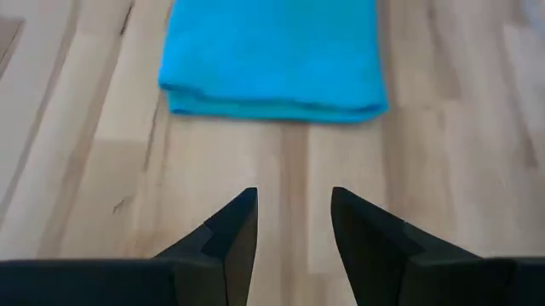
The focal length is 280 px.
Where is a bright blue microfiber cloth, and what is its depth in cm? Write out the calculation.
Position in the image: (269, 59)
Edge pixels: (163, 61), (380, 61)
Size in pixels = 380 - 163 = 217 px
Actual size ~ 21.0 cm
Depth = focal length * actual size / size in pixels = 280 * 21.0 / 217 = 27.1 cm
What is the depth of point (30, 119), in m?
0.231
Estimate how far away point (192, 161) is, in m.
0.232
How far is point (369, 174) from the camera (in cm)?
22.9
